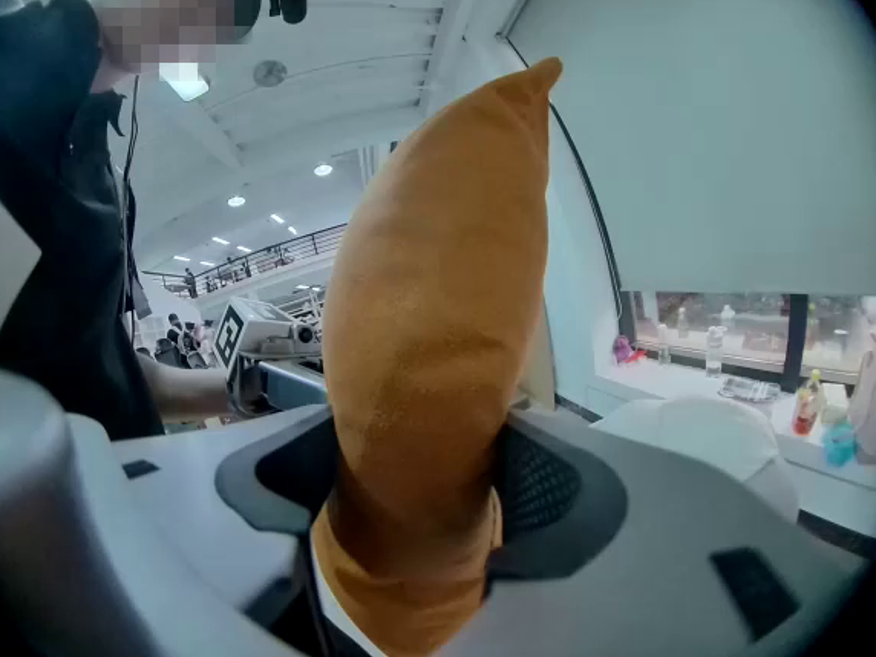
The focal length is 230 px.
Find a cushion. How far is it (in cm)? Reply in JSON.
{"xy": [431, 368], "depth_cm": 8.0}
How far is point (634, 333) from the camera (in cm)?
109.5
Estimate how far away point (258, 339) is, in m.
0.204
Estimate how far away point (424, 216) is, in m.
0.085
